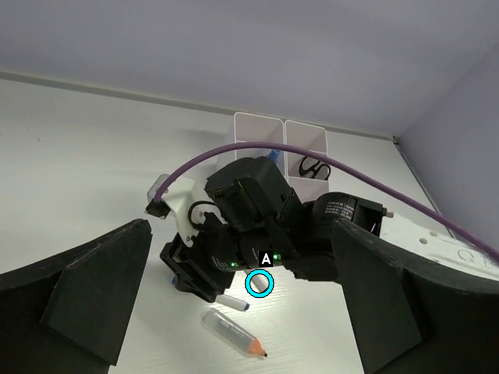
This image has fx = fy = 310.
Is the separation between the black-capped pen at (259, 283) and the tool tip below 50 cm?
yes
